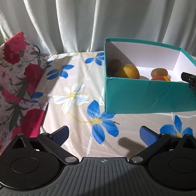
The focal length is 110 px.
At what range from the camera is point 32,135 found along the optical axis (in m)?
0.23

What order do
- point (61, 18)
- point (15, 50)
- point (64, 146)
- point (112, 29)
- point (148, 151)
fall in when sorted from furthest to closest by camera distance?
point (112, 29) > point (61, 18) > point (15, 50) > point (64, 146) > point (148, 151)

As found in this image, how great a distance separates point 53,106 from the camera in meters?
0.29

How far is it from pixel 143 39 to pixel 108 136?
45.6 cm

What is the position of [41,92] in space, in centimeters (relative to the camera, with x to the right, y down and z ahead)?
(-18.0, -1.7, 32.5)

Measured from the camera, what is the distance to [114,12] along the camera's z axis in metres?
0.34

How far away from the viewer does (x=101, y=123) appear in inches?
9.86

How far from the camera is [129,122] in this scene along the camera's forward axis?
24.7 cm

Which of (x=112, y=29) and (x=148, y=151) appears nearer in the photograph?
(x=148, y=151)

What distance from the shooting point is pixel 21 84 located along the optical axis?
291mm

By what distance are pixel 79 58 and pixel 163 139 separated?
1.410 feet

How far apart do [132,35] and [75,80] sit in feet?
1.06

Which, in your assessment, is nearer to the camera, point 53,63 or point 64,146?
point 64,146

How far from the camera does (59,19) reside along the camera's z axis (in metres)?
0.34

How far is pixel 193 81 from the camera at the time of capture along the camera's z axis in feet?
0.43

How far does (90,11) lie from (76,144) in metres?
0.44

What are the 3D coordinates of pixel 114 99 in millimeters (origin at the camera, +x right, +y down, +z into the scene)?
(34, 3, 224)

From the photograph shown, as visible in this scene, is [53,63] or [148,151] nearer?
[148,151]

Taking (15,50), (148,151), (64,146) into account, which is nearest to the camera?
(148,151)

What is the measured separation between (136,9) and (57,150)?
1.652ft

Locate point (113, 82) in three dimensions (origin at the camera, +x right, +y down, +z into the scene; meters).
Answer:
(0.026, -0.027, 0.191)

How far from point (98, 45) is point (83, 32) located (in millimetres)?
90

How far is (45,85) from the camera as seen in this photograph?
13.63 inches
